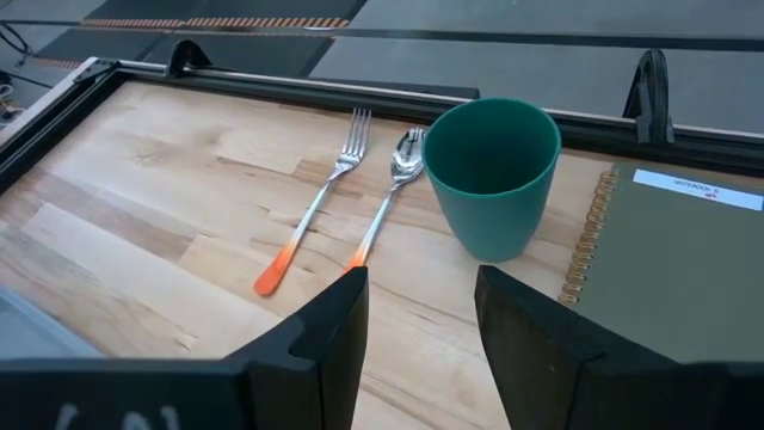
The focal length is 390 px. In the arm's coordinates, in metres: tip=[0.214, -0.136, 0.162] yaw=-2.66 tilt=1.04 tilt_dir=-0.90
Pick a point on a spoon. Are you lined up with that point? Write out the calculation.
Spoon: pixel (388, 196)
Spot straight below the gripper: (489, 408)
Error right in the picture ≈ -0.060 m
Error up in the picture ≈ 0.176 m
Picture right, in the arm's axes = (cos(yaw), sin(yaw)) = (cos(-2.66), sin(-2.66)) = (-0.886, -0.463)
Picture up, in the arm's axes = (-sin(yaw), cos(yaw)) = (0.463, -0.886)
Move = error right * picture right + error up * picture up = -0.060 * (-0.886, -0.463) + 0.176 * (0.463, -0.886) = (0.135, -0.128) m
New position = tip + move = (0.214, -0.136) + (0.135, -0.128) = (0.349, -0.264) m
Length of the move = sqrt(0.135^2 + (-0.128)^2) = 0.186 m
Lined up (within 0.02 m)? 0.186 >= 0.02, so no
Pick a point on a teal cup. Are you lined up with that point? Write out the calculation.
Teal cup: pixel (492, 173)
Spot straight below the gripper: (489, 408)
Error right in the picture ≈ 0.030 m
Error up in the picture ≈ 0.143 m
Picture right, in the arm's axes = (cos(yaw), sin(yaw)) = (cos(-2.66), sin(-2.66)) = (-0.886, -0.463)
Picture up, in the arm's axes = (-sin(yaw), cos(yaw)) = (0.463, -0.886)
Move = error right * picture right + error up * picture up = 0.030 * (-0.886, -0.463) + 0.143 * (0.463, -0.886) = (0.040, -0.141) m
New position = tip + move = (0.214, -0.136) + (0.040, -0.141) = (0.254, -0.277) m
Length of the move = sqrt(0.040^2 + (-0.141)^2) = 0.147 m
Lined up (within 0.02 m)? 0.147 >= 0.02, so no
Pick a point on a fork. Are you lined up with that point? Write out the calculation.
Fork: pixel (313, 209)
Spot straight below the gripper: (489, 408)
Error right in the picture ≈ -0.133 m
Error up in the picture ≈ 0.177 m
Picture right, in the arm's axes = (cos(yaw), sin(yaw)) = (cos(-2.66), sin(-2.66)) = (-0.886, -0.463)
Picture up, in the arm's axes = (-sin(yaw), cos(yaw)) = (0.463, -0.886)
Move = error right * picture right + error up * picture up = -0.133 * (-0.886, -0.463) + 0.177 * (0.463, -0.886) = (0.200, -0.095) m
New position = tip + move = (0.214, -0.136) + (0.200, -0.095) = (0.414, -0.231) m
Length of the move = sqrt(0.200^2 + (-0.095)^2) = 0.221 m
Lined up (within 0.02 m)? 0.221 >= 0.02, so no
